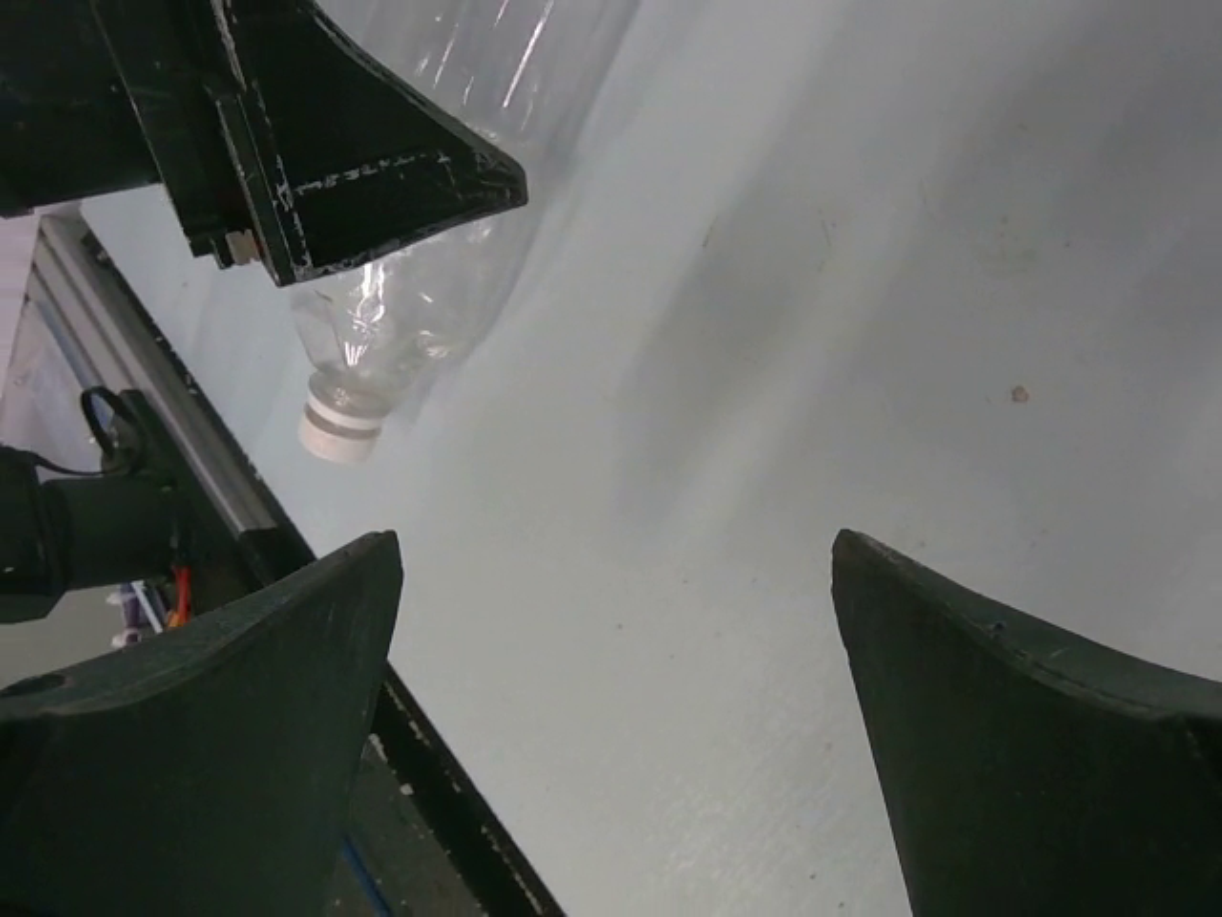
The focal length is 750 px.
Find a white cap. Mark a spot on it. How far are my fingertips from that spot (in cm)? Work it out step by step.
Where the fingertips would meet: pixel (613, 547), depth ≈ 14.9 cm
White cap: pixel (340, 438), depth ≈ 30.4 cm
Ahead = object depth - fingertip depth = 30.4 - 14.9 = 15.5 cm
Right of the fingertips ≈ -11.2 cm
Down from the fingertips ≈ -2.7 cm
Straight-line distance = √(ahead² + right² + down²) = √(15.5² + (-11.2)² + (-2.7)²) = 19.3 cm
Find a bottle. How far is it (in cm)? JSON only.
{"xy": [516, 67], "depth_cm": 29.0}
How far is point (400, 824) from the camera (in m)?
0.341
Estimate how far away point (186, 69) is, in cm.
18.0
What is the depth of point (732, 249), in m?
0.239
